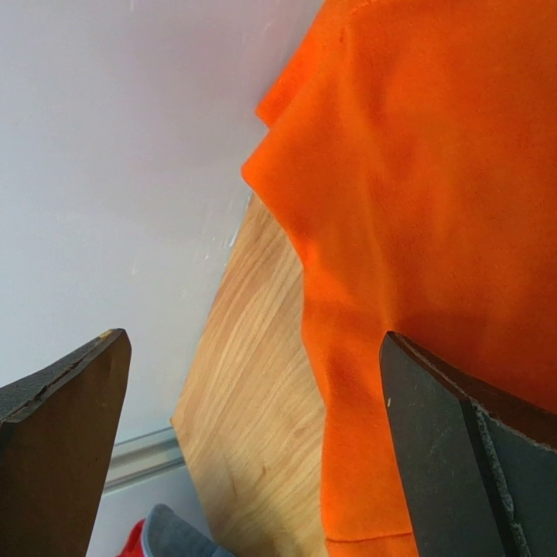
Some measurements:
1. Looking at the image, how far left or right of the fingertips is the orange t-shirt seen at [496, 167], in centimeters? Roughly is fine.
6 right
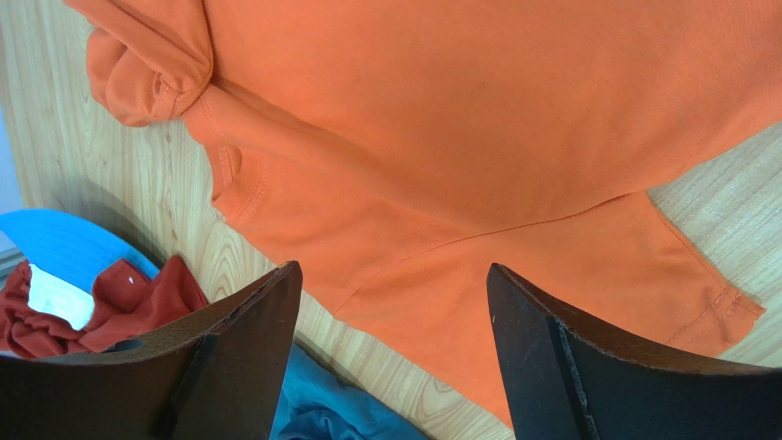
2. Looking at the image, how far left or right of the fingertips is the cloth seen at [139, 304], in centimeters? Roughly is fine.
24 left
